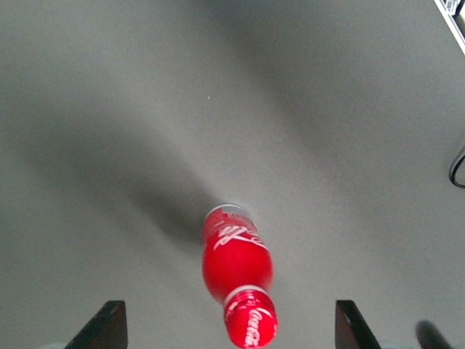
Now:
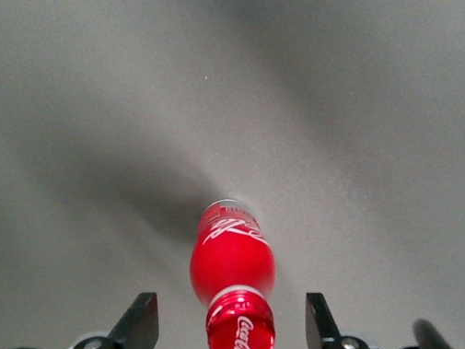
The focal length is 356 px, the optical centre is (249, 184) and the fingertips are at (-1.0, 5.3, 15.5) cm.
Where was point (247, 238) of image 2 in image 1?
[250, 244]
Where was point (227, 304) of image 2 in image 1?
[240, 300]
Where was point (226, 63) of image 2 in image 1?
[225, 83]
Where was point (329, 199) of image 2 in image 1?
[316, 203]
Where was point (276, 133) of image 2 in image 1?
[270, 146]
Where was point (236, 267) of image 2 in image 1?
[244, 270]
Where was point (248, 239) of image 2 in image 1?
[251, 246]
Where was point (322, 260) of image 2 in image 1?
[310, 256]
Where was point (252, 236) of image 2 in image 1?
[254, 242]
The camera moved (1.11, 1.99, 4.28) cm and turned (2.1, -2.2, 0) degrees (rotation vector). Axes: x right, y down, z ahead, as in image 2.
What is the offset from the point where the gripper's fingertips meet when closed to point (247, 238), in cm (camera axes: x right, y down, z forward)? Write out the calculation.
Match in image 1: (250, 244)
Lens distortion: small
Without the rotation = (250, 244) rotated by (-2.1, 2.2, 0) degrees = (264, 258)
Shift in y = 258 - 238 = 20 px
Pixels from centre = 258 - 184 = 74 px
Depth = (focal length * move down - pixels from centre * move ahead) / shift = (356 * 1.99 - 74 * 4.28) / 20 = (708.44 - 316.72) / 20 = 391.72 / 20 = 19.6 cm
Right of the camera = (x - centre x) * depth / focal length = (247 - 249) * 19.6 / 356 = -0.1 cm
Down from the camera = (y - centre y) * depth / focal length = (238 - 184) * 19.6 / 356 = 3.0 cm
Offset = (right, down, depth) - fingertips = (-0.1, 3.0, 19.6) - (-1.0, 5.3, 15.5) = (0.9, -2.3, 4.1) cm
Would the fingertips close on that exact spot? no
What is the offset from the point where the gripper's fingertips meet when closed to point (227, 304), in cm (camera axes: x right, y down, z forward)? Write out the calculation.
Match in image 1: (240, 300)
Lens distortion: small
Without the rotation = (240, 300) rotated by (-2.1, 2.2, 0) degrees = (254, 315)
Shift in x = 254 - 227 = 27 px
Pixels from centre = 254 - 249 = 5 px
Depth = (focal length * move right - pixels from centre * move ahead) / shift = (356 * 1.11 - 5 * 4.28) / 27 = (395.16 - 21.4) / 27 = 373.76 / 27 = 13.8 cm
Right of the camera = (x - centre x) * depth / focal length = (227 - 249) * 13.8 / 356 = -0.9 cm
Down from the camera = (y - centre y) * depth / focal length = (304 - 184) * 13.8 / 356 = 4.7 cm
Offset = (right, down, depth) - fingertips = (-0.9, 4.7, 13.8) - (-1.0, 5.3, 15.5) = (0.1, -0.6, -1.7) cm
Would the fingertips close on that exact spot? yes
